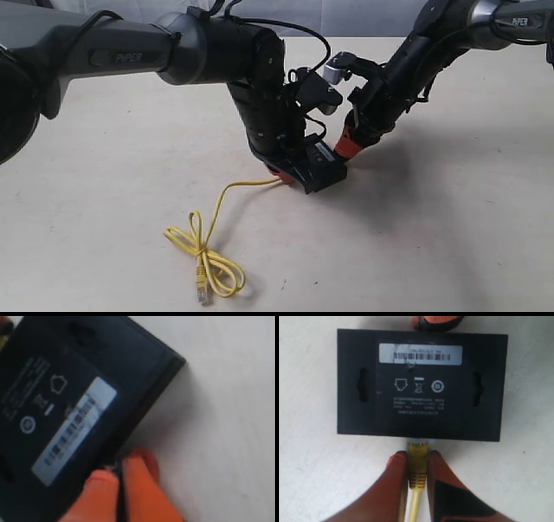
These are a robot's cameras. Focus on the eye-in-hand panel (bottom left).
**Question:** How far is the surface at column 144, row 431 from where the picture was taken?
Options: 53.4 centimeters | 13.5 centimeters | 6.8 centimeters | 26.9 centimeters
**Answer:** 13.5 centimeters

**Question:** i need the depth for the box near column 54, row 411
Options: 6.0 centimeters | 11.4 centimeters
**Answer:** 11.4 centimeters

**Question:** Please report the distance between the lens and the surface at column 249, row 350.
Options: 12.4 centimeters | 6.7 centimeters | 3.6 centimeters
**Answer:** 12.4 centimeters

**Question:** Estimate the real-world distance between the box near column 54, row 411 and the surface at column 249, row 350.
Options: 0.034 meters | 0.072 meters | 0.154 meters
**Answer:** 0.072 meters

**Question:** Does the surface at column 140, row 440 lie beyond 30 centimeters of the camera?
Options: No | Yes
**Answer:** No

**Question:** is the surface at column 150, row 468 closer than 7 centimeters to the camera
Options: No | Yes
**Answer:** No

